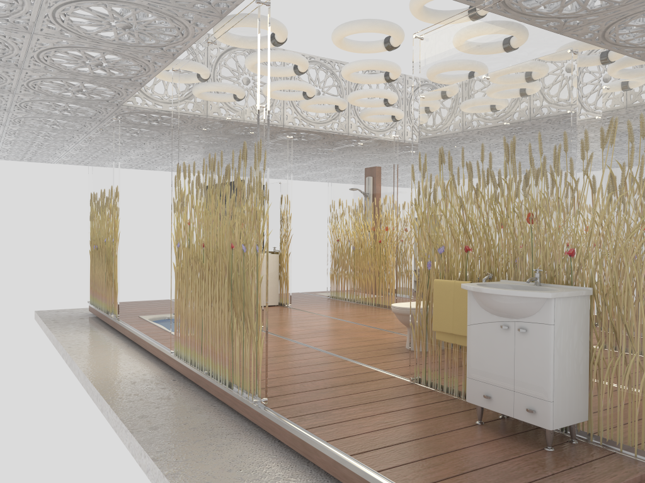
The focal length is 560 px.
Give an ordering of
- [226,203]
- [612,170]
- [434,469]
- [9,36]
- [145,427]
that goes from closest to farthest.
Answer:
[434,469], [612,170], [145,427], [226,203], [9,36]

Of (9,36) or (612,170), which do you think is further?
(9,36)

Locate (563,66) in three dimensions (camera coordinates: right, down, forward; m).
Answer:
(1.34, -0.97, 3.10)

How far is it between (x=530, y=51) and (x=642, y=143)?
2.99 feet

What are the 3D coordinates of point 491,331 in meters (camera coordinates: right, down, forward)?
(0.95, 0.51, 3.13)

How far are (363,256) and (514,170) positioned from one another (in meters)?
5.58

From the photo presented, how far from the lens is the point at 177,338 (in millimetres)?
4911

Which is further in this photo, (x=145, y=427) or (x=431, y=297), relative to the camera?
(x=431, y=297)

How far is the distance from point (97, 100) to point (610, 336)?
6.50m

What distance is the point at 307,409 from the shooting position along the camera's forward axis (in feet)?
11.5

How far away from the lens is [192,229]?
180 inches

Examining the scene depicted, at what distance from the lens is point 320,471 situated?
9.78 ft

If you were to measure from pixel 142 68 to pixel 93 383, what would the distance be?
3.13 metres

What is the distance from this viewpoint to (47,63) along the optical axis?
5584mm

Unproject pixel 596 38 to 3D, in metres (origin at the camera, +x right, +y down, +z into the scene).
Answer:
(1.44, -1.07, 2.93)

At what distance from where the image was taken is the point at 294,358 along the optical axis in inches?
195

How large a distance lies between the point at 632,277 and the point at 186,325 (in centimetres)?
334

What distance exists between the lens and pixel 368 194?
28.9 feet

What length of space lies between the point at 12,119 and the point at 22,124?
44cm

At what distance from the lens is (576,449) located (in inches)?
114

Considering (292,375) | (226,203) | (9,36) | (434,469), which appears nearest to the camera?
(434,469)

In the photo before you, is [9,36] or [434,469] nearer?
[434,469]

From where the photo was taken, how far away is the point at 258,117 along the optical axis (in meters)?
3.54
